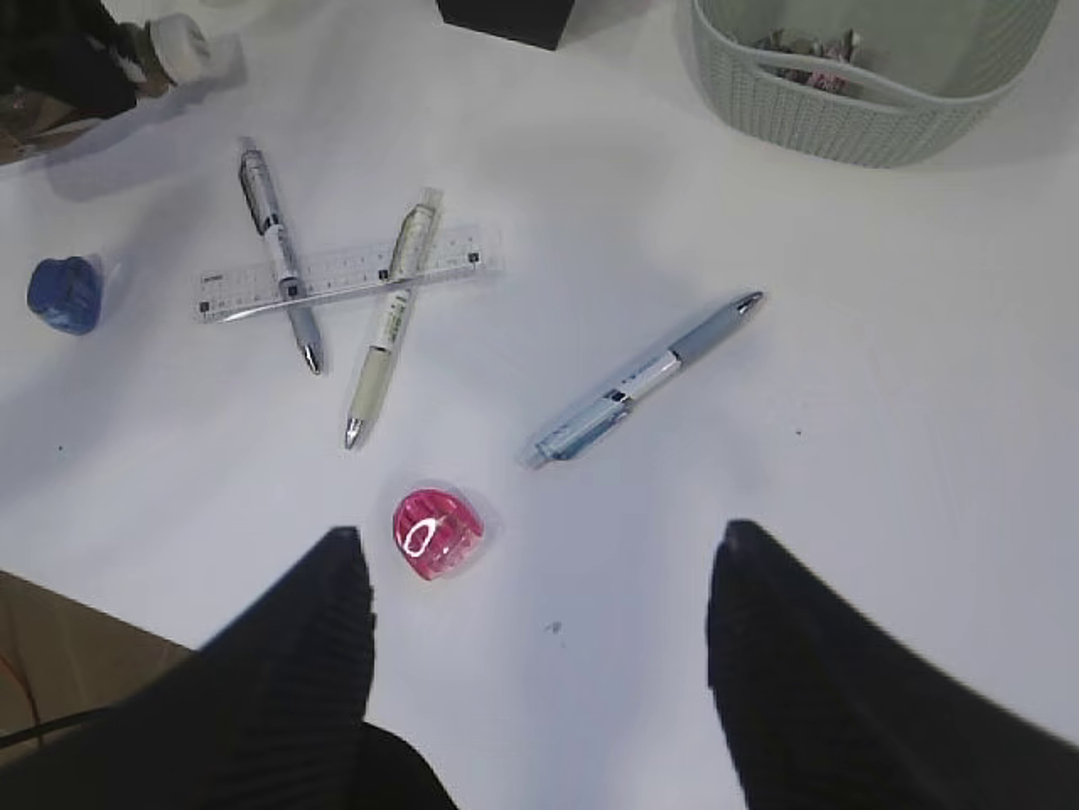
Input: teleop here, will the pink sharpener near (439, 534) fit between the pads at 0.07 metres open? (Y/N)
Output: Y.
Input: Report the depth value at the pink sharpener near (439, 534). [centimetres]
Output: 40.2
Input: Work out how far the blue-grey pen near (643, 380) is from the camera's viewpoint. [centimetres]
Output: 41.4
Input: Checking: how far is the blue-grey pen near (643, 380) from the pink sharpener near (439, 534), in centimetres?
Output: 12.6
